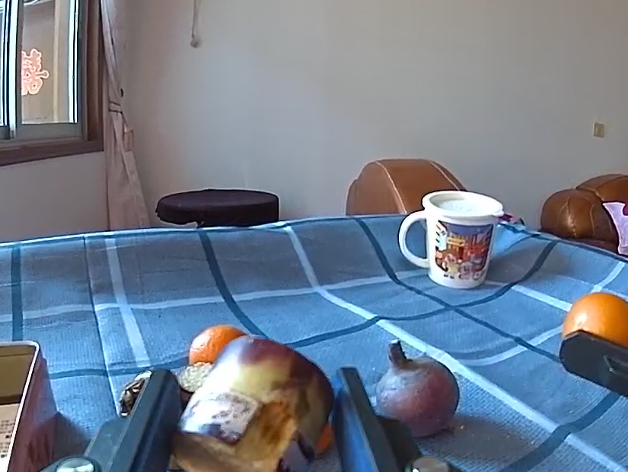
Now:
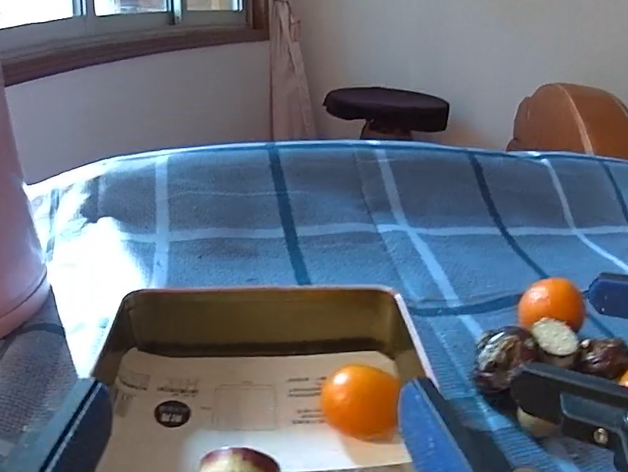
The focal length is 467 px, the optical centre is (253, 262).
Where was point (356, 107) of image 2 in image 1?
[185, 210]
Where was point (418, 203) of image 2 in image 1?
[139, 282]
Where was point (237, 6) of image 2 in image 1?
[72, 118]
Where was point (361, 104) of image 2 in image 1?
[190, 208]
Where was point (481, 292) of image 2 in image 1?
[173, 352]
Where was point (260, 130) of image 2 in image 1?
hidden
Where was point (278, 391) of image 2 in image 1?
out of view
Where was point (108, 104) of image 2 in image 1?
out of view
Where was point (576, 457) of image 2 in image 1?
out of view
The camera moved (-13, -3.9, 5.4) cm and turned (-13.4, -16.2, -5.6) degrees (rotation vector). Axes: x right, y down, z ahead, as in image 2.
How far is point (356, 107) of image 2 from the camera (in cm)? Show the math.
Match in image 1: (185, 210)
Lens distortion: too large to triangulate
Depth by eye ~ 197.0 cm
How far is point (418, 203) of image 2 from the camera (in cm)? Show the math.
Match in image 1: (139, 282)
Lens distortion: too large to triangulate
Depth by eye ~ 41.1 cm
